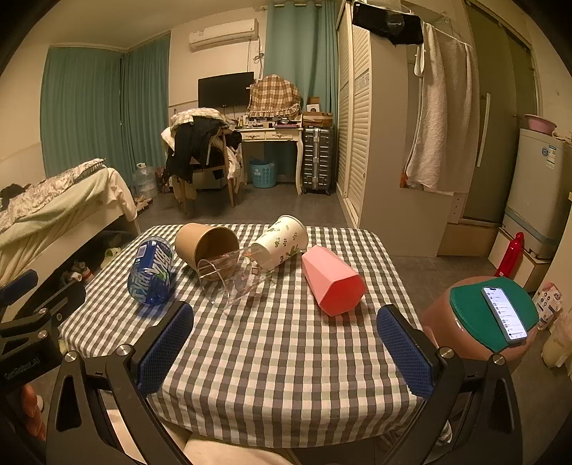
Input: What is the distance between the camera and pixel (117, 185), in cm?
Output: 117.6 cm, roughly.
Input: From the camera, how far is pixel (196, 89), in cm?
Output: 217.0 cm, roughly.
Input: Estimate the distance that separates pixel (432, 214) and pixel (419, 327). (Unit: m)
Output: My estimate is 1.136 m.
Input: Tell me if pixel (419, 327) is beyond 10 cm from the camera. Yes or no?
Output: Yes.
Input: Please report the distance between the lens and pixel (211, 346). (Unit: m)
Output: It's about 0.228 m away.
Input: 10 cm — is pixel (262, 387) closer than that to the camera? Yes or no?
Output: No.
